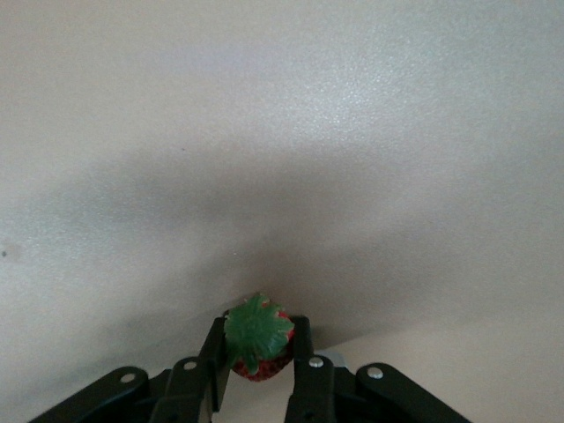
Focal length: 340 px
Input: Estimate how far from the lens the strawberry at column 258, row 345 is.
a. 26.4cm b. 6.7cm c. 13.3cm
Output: c
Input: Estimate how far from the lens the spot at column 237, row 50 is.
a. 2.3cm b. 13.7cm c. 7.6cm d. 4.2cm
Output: b
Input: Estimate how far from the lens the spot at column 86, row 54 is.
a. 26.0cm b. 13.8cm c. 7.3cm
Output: b
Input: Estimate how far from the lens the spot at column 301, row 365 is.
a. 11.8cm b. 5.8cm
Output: a
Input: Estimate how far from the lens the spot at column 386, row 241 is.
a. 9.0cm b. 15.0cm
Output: b
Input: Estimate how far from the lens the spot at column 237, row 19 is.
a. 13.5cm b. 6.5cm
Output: a
